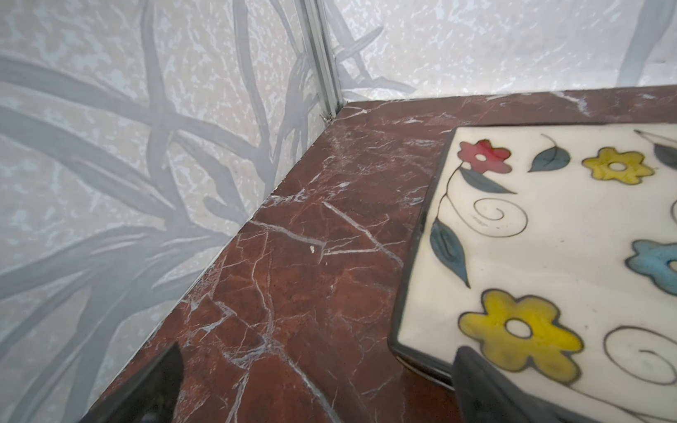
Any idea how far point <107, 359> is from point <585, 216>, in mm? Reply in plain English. A string stretched from point <107, 359> to point <585, 216> would measure 413 millimetres.
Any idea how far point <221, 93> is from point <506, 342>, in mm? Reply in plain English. A string stretched from point <221, 93> to point <506, 342> would measure 355 millimetres.
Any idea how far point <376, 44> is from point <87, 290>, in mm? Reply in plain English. A string stretched from point <376, 44> to point <87, 290> would measure 474 millimetres.
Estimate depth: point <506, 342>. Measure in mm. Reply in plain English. The estimated depth of point <506, 342> from the camera is 141 millimetres.
